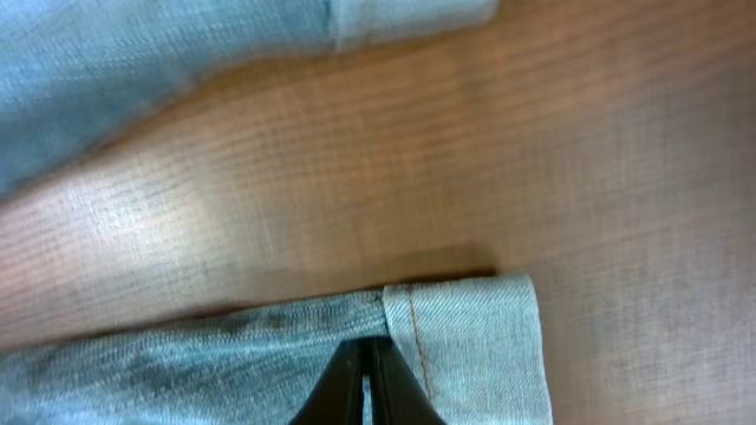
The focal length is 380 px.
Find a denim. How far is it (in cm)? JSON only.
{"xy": [225, 370], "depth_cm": 10.3}
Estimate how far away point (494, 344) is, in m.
0.093
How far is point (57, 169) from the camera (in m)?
0.103
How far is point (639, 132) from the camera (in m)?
0.090
